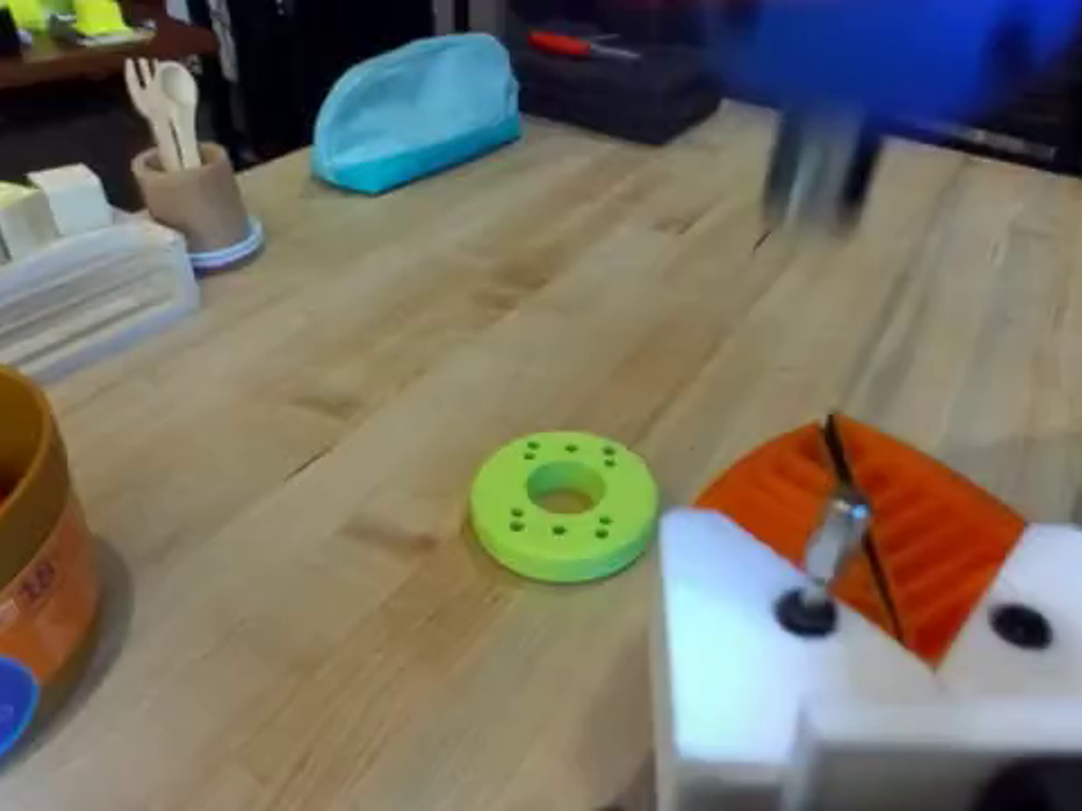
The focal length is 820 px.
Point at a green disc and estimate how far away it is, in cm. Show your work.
Pixel: (564, 548)
Endpoints: (472, 508), (654, 508)
Size in pixels = 654 - 472 = 182 px
Real size ≈ 8.4 cm
Distance = focal length * real size / size in pixels = 820 * 8.4 / 182 = 37.8 cm
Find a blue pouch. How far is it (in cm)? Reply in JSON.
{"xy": [418, 111], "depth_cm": 70.1}
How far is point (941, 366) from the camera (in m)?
0.535
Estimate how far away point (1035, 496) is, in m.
0.438
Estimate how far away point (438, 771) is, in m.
0.294
